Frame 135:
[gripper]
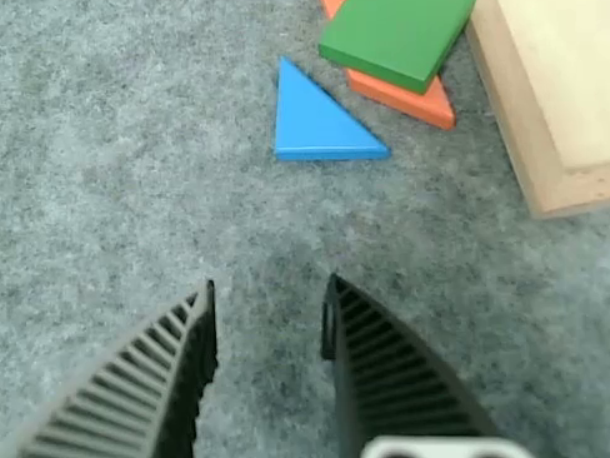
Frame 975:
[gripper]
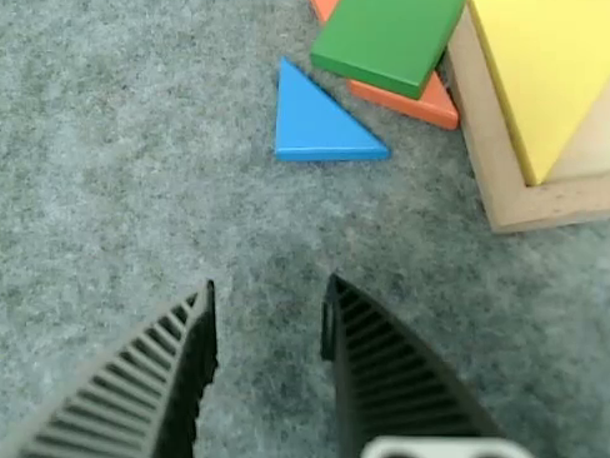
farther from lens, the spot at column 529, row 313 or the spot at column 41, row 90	the spot at column 41, row 90
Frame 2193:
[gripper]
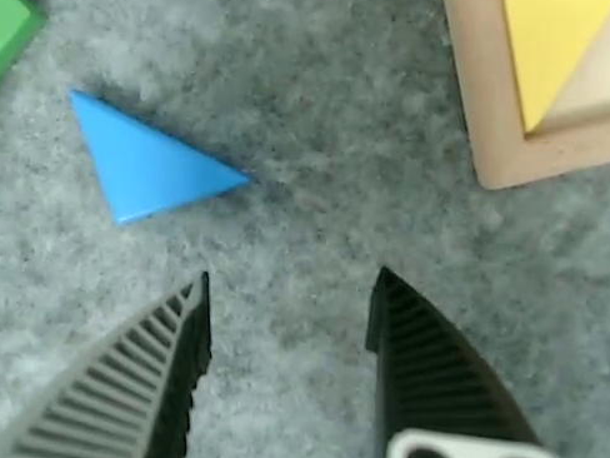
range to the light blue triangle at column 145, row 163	5.2 inches
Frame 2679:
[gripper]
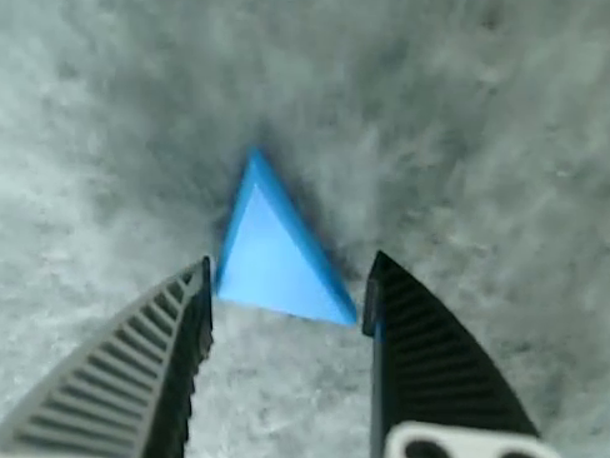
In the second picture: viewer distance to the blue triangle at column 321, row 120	6.4 inches
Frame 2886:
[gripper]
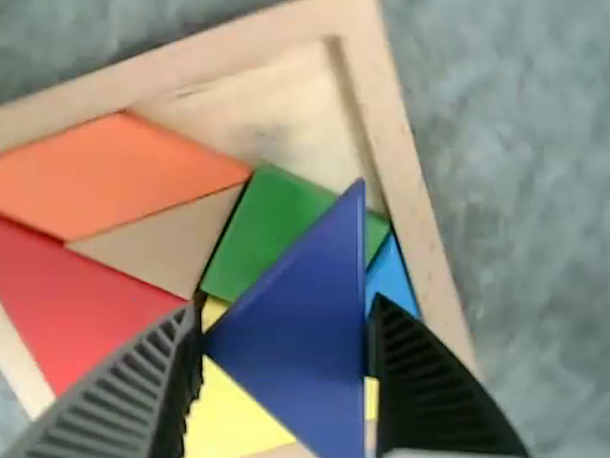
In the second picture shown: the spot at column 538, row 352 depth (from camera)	5.7 inches
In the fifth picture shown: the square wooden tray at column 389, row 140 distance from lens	4.8 inches
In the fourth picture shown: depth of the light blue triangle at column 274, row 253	4.6 inches
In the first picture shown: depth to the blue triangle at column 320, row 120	6.4 inches
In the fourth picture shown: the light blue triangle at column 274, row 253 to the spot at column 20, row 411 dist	2.1 inches
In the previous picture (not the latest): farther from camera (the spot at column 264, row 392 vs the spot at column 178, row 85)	the spot at column 264, row 392
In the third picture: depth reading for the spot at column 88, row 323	5.8 inches
